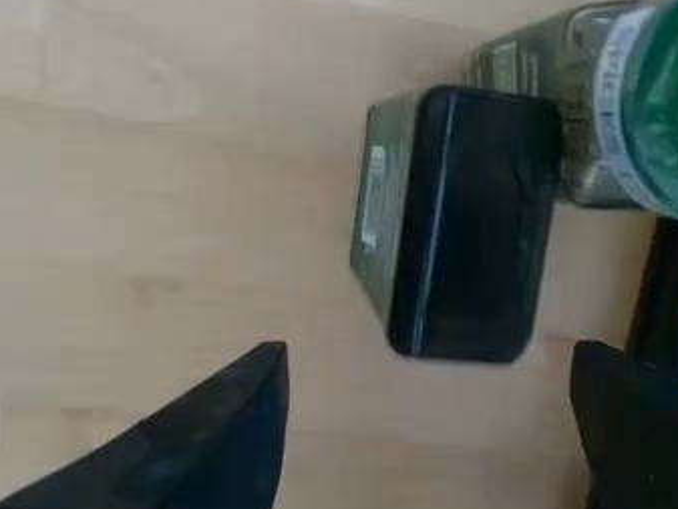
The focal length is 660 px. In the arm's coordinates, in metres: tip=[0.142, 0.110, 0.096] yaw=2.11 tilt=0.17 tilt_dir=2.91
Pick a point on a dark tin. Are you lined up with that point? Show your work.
Dark tin: pixel (461, 222)
Where the gripper would land: (412, 308)
Gap right in the picture ≈ 0.011 m
Gap up in the picture ≈ 0.018 m
Picture right, in the arm's axes = (cos(yaw), sin(yaw)) = (cos(2.11), sin(2.11)) = (-0.513, 0.858)
Picture up, in the arm's axes = (-sin(yaw), cos(yaw)) = (-0.858, -0.513)
Move = gap right × picture right + gap up × picture up = 0.011 × (-0.513, 0.858) + 0.018 × (-0.858, -0.513) = (-0.021, 0.000) m
New position = tip + move = (0.142, 0.110) + (-0.021, 0.000) = (0.121, 0.110) m
Distance to move = √((-0.021)² + 0.000²) = 0.021 m
Lined up (within 0.02 m)? 0.021 ≥ 0.02, so no
